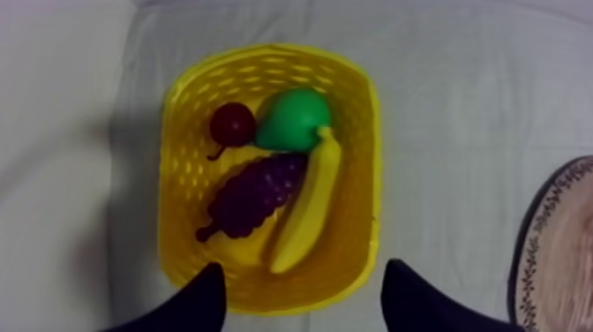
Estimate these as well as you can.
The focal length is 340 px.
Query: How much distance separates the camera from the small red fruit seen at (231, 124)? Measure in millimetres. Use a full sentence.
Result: Looking through the camera, the small red fruit seen at (231, 124) is about 343 mm away.
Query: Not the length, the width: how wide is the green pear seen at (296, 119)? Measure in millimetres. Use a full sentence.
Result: Side to side, the width of the green pear seen at (296, 119) is about 58 mm.
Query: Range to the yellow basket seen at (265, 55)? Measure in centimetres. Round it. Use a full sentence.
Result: From the viewpoint of this photo, the yellow basket seen at (265, 55) is 30 cm away.
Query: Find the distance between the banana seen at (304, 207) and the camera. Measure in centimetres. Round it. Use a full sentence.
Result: In this image, the depth of the banana seen at (304, 207) is roughly 34 cm.
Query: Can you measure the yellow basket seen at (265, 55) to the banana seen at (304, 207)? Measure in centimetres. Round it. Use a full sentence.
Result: The vector from the yellow basket seen at (265, 55) to the banana seen at (304, 207) has a length of 15 cm.
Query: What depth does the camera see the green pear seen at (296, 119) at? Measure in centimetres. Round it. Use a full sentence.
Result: The distance between the lens and the green pear seen at (296, 119) is 34 cm.
